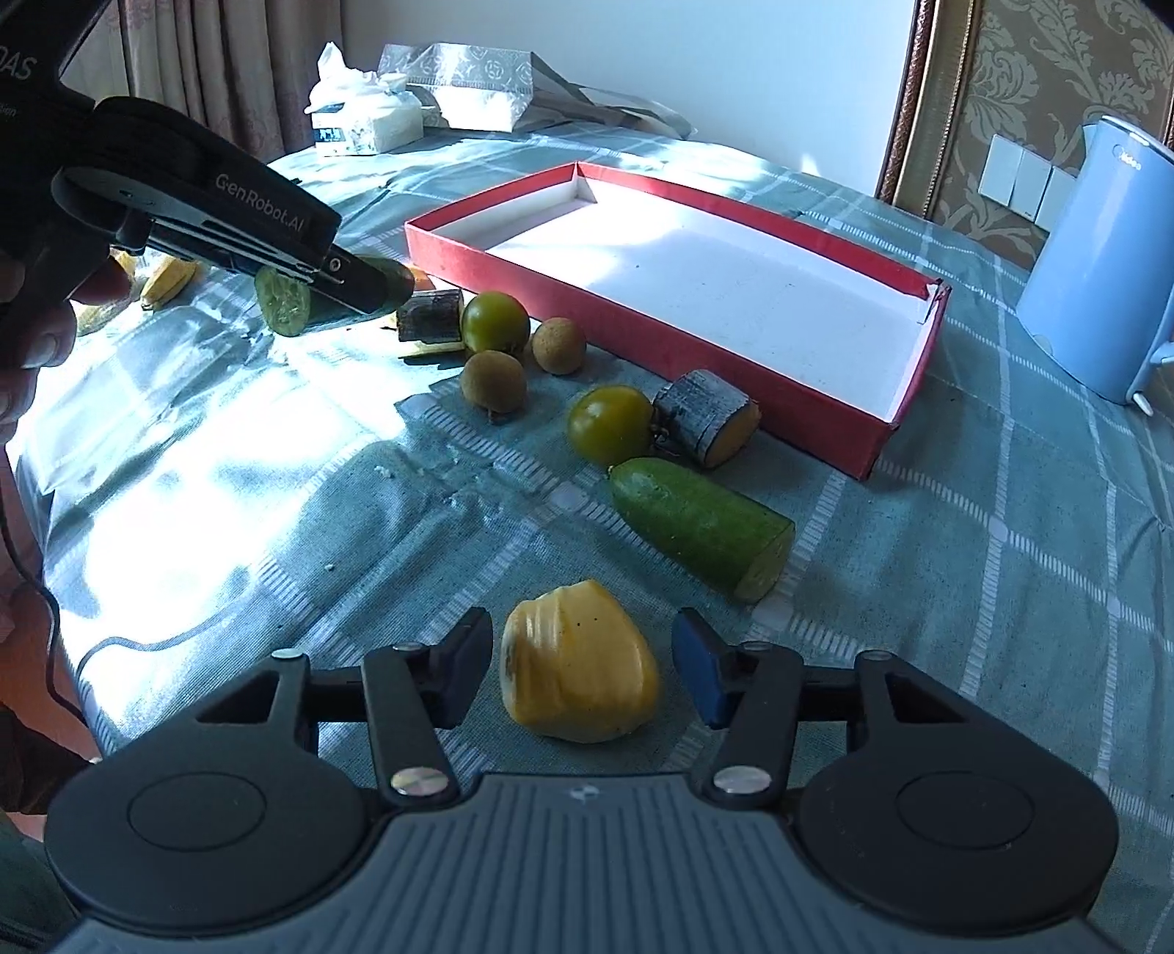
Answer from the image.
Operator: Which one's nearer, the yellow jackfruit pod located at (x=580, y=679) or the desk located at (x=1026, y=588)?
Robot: the yellow jackfruit pod
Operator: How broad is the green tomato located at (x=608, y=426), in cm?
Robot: about 3.4 cm
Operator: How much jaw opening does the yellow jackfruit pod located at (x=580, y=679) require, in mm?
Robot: about 43 mm
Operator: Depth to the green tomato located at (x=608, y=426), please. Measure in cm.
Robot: about 21.1 cm
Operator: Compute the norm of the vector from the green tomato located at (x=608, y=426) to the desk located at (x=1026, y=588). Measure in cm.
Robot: about 20.8 cm
